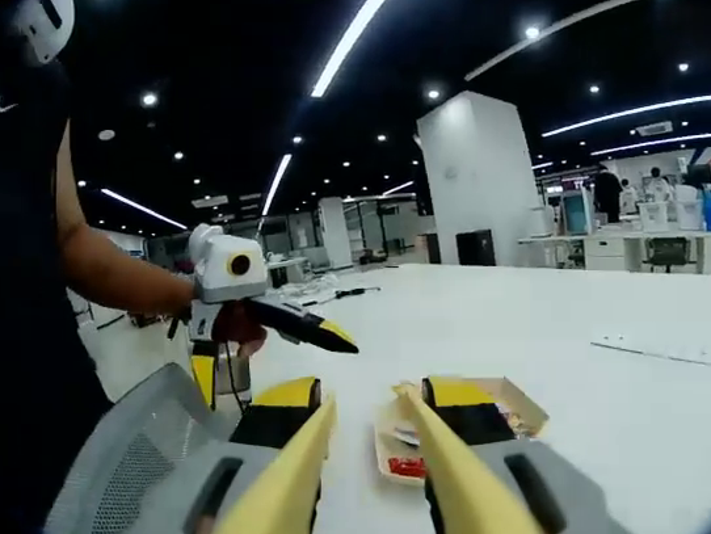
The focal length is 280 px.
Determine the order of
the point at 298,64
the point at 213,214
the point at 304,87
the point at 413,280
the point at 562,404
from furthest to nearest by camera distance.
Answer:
1. the point at 213,214
2. the point at 304,87
3. the point at 298,64
4. the point at 413,280
5. the point at 562,404

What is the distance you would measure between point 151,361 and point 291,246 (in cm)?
398.6

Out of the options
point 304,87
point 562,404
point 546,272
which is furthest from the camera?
point 304,87

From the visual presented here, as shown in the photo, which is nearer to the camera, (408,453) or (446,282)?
(408,453)

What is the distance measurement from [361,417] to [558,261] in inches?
131.62

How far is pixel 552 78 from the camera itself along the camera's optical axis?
7.455ft

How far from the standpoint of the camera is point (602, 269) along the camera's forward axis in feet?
5.239

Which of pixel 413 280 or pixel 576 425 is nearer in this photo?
pixel 576 425

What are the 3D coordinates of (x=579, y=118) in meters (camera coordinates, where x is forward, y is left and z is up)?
(3.111, -3.869, 2.593)

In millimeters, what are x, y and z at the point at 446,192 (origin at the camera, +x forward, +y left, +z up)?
(3291, -1151, 951)

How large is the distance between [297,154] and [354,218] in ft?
6.291

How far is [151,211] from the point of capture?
4975 millimetres

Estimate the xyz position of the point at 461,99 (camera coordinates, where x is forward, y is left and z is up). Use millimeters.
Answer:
(2638, -1211, 1972)

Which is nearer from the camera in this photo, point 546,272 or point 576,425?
point 576,425

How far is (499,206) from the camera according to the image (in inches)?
107.02

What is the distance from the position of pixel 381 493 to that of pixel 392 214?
17.808 ft

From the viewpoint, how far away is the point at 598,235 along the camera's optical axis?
5.239 feet

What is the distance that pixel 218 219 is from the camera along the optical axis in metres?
5.825

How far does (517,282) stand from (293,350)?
0.830 meters

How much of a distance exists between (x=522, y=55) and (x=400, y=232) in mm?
3952

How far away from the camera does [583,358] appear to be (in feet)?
1.108

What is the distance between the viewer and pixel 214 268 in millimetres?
257

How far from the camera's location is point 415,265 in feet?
6.190
